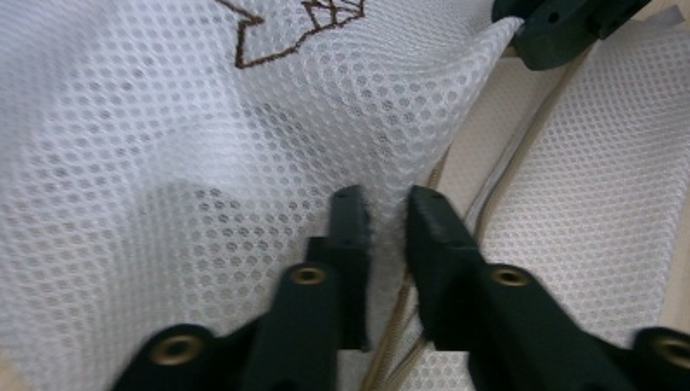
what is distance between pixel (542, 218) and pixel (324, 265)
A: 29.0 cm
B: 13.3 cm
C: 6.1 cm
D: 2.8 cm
B
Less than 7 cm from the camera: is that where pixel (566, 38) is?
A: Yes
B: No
B
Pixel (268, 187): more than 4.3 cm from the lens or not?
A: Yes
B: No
A
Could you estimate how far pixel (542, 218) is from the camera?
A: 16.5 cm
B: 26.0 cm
A
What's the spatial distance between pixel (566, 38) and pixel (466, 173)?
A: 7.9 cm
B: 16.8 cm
A
